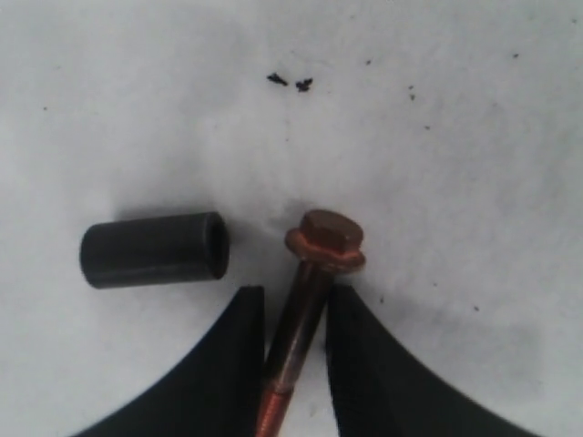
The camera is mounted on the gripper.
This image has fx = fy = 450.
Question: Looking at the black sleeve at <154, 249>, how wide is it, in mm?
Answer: 17 mm.

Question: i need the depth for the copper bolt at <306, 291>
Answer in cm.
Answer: 10.5 cm.

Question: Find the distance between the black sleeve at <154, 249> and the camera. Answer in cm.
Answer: 10.7 cm.

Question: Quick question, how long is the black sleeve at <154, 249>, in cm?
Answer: 3.6 cm.

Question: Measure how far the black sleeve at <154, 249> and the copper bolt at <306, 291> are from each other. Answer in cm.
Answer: 3.7 cm.

